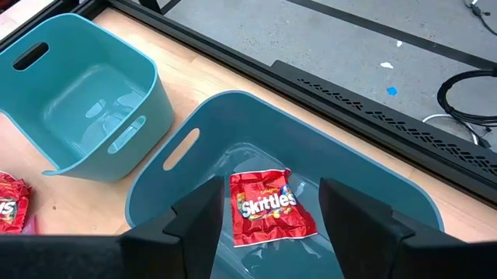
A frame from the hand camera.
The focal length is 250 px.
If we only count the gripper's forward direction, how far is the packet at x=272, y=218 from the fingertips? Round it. About 10 cm along the axis.
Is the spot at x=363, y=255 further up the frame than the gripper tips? No.
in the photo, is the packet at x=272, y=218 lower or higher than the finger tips In the photo, the packet at x=272, y=218 appears lower than the finger tips.
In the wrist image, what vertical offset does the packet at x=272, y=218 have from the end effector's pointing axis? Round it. Roughly 9 cm down.
